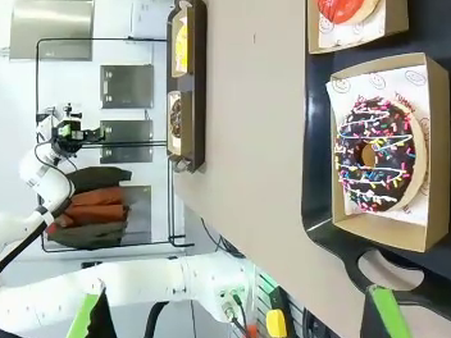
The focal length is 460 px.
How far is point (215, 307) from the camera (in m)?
1.14
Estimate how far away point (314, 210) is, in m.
0.51
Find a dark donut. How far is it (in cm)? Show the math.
Location: (374, 132)
Opposite edges: (375, 97), (375, 211)
Apparent size = 211 − 97 = 114 px
Actual size ≈ 9.5 cm
Distance = focal length × actual size / apparent size = 460 × 9.5 / 114 = 38.3 cm
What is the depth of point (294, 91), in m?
0.59
